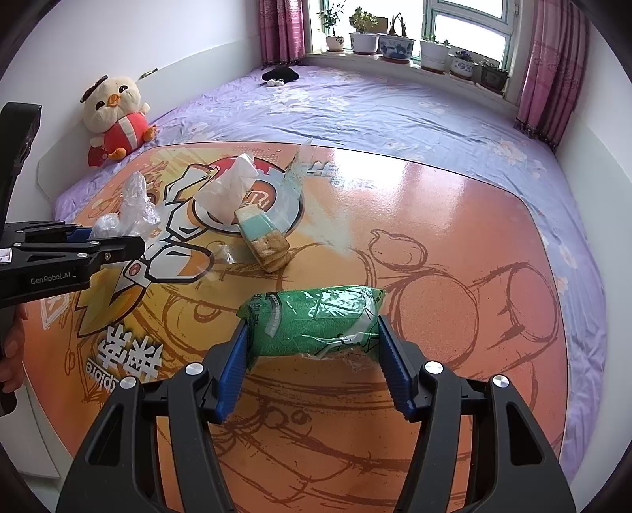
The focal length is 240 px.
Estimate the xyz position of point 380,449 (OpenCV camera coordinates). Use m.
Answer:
(0.031, 0.091, 0.087)

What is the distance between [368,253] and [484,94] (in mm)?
1566

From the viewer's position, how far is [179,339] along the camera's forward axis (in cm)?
12.5

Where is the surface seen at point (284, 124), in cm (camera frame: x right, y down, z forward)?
(-12.2, -52.1, 82.8)

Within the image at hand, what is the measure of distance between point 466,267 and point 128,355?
0.239m

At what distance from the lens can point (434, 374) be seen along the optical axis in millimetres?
67

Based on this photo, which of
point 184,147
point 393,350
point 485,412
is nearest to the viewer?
point 485,412

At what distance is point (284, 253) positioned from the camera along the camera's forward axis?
0.472 ft

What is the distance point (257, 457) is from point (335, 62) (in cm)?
192.0

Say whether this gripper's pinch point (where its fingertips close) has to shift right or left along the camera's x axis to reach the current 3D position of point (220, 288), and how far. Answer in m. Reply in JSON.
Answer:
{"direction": "left", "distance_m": 0.062}

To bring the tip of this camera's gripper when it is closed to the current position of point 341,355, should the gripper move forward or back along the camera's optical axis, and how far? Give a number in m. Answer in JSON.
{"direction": "back", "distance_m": 0.026}

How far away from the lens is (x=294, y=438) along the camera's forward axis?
9.3cm

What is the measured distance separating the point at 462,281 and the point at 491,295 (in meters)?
0.025

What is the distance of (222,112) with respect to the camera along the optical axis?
0.971 m

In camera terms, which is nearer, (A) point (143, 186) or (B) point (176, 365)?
(B) point (176, 365)

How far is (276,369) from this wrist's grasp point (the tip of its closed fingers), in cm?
3.2

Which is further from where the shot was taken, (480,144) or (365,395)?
(480,144)

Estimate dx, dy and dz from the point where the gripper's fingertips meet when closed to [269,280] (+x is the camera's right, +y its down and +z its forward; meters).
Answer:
(-0.030, -0.024, 0.019)

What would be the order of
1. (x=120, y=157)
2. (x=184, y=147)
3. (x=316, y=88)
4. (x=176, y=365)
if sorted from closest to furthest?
1. (x=176, y=365)
2. (x=184, y=147)
3. (x=120, y=157)
4. (x=316, y=88)

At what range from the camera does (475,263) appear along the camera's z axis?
149 mm

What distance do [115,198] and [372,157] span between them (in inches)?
12.70

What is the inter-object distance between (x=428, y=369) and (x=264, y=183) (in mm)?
197

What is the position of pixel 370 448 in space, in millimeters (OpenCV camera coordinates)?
(26, 90, 88)

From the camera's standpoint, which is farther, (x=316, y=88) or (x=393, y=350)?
(x=316, y=88)

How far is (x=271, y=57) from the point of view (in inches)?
51.53

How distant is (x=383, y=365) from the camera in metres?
0.094

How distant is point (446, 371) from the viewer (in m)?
0.067
